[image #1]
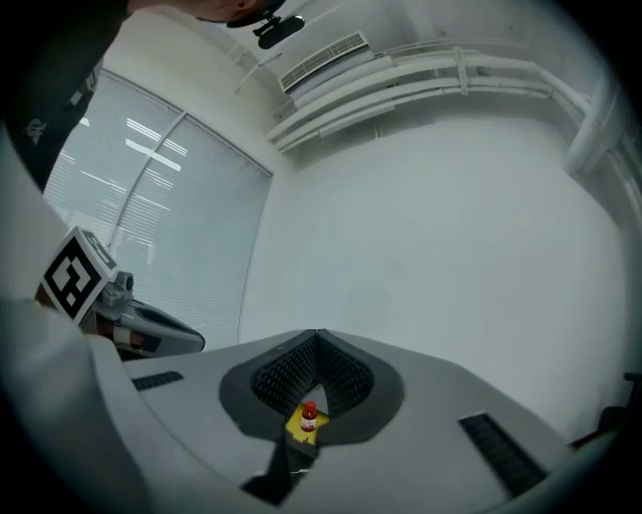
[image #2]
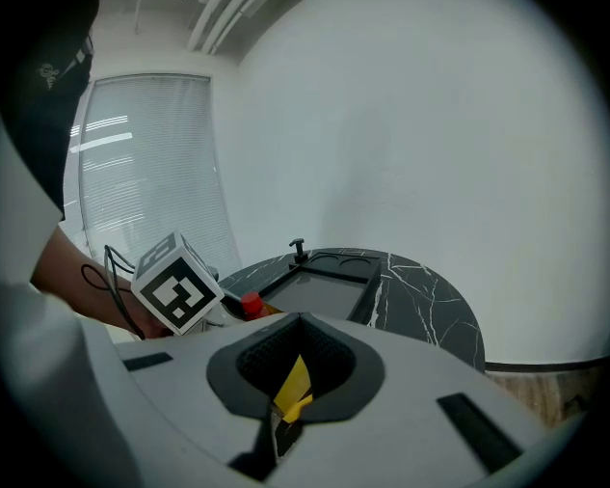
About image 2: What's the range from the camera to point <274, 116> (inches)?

27.3

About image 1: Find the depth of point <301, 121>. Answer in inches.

51.9

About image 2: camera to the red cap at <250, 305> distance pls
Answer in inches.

8.0

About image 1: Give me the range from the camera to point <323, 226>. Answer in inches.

49.4

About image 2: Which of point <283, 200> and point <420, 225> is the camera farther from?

point <283, 200>

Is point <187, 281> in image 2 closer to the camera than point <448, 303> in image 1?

Yes

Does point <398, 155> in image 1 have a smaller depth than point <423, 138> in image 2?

No

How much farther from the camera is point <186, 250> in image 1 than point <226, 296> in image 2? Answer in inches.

26.8

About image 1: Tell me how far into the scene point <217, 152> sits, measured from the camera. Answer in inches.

40.8

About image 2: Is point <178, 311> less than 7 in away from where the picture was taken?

Yes

